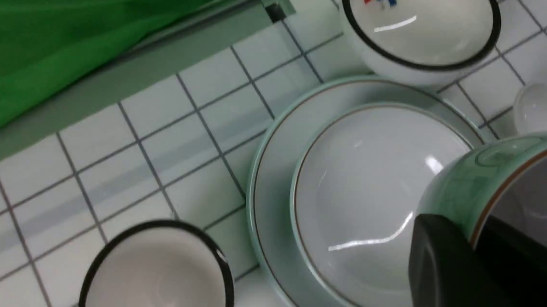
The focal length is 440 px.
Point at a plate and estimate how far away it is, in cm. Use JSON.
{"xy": [354, 91], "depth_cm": 31.8}
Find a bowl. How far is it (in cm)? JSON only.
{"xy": [421, 19], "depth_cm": 32.0}
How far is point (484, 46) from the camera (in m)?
0.30
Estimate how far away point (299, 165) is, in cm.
27.2
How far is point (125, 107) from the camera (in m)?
0.32
